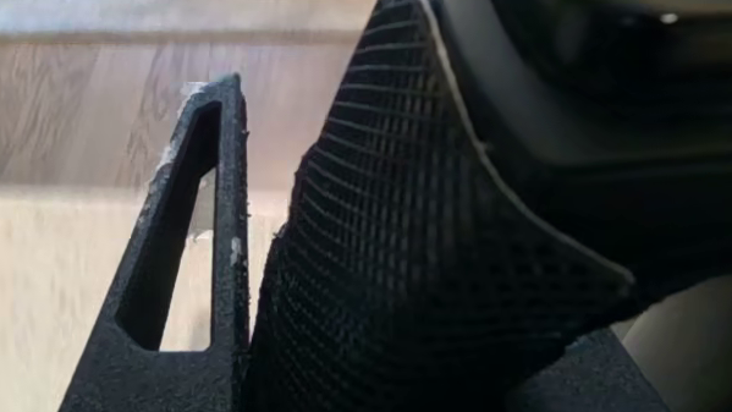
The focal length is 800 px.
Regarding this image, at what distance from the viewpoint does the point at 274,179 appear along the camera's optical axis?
4.954 feet

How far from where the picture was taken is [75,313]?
1.120 feet

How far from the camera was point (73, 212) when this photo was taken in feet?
1.23

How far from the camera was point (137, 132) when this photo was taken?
5.216ft

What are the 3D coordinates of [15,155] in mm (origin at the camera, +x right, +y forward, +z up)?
(-721, 1545, 101)

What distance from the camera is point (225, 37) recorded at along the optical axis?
1789 mm

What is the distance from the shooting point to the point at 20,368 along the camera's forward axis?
0.32m

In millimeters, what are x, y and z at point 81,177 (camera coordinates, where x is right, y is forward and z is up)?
(-563, 1509, 55)

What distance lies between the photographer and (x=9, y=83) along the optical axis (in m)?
1.68

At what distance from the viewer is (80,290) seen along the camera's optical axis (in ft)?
1.14

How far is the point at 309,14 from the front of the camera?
6.054 ft
